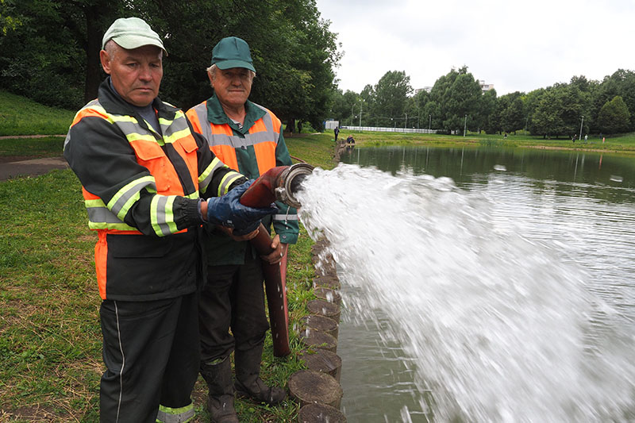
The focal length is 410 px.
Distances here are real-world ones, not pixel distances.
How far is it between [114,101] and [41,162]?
33.3ft

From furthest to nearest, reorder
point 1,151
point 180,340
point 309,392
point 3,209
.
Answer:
1. point 1,151
2. point 3,209
3. point 309,392
4. point 180,340

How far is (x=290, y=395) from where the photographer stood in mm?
2908

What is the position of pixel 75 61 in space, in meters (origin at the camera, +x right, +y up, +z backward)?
(-9.09, 5.64, -15.45)

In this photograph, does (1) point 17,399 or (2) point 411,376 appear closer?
(1) point 17,399

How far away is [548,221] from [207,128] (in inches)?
397

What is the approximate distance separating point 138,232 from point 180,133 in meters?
0.59

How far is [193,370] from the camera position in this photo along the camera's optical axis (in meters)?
2.38

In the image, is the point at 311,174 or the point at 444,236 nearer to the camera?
the point at 311,174

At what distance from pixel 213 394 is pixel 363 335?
2383mm

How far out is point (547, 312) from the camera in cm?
315

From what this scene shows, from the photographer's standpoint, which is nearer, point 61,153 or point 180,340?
point 180,340

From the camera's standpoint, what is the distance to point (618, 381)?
4.27 m

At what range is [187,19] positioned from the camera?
12469mm

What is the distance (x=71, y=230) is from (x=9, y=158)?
6.79 m

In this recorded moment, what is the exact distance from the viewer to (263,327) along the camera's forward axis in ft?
9.32

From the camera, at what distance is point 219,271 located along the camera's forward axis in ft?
8.29

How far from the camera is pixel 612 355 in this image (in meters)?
4.73

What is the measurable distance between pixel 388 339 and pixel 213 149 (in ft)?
10.3

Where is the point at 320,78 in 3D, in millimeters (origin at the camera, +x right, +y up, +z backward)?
(236, 11308, -34844)

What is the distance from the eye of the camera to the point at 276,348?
11.0ft

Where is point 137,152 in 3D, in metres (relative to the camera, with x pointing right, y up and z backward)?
(-0.83, 0.27, -1.89)

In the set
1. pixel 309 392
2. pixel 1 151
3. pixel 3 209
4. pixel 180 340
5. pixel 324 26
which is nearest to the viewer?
pixel 180 340
